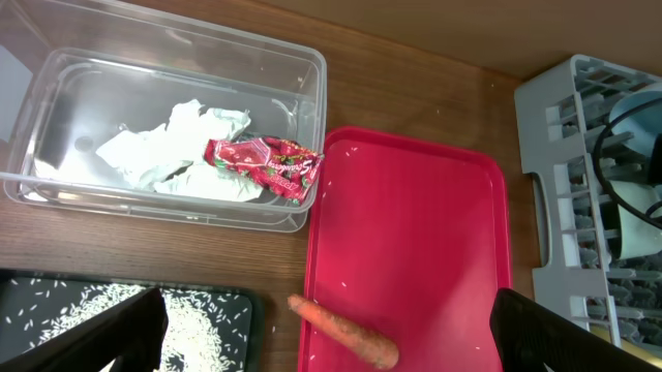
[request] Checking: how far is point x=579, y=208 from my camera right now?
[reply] Somewhere near 460 millimetres.
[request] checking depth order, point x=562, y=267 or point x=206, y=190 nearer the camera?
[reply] That's point x=206, y=190.
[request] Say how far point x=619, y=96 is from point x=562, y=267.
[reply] Approximately 308 millimetres.
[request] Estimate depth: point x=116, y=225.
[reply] Point x=116, y=225 sits about 369 millimetres away.
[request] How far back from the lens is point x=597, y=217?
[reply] 431 millimetres.
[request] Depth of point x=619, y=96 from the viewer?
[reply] 541 millimetres, roughly.
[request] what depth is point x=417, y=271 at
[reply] Roughly 453 millimetres from the viewpoint.
